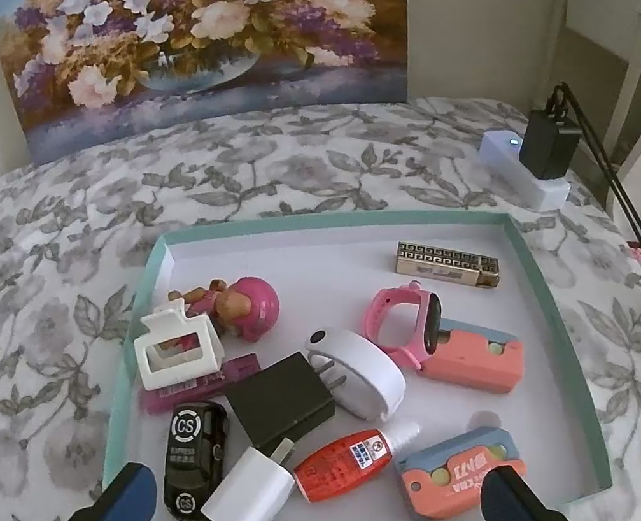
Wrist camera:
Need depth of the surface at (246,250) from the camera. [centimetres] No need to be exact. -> About 32 centimetres.
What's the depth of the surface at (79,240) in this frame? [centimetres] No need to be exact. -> Approximately 36 centimetres.
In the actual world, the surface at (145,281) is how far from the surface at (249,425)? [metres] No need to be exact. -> Approximately 0.15 metres.
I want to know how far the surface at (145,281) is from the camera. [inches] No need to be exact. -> The camera is 11 inches from the surface at (145,281).
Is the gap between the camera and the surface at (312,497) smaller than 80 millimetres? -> No
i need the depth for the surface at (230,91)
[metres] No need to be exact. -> Roughly 0.51 metres.
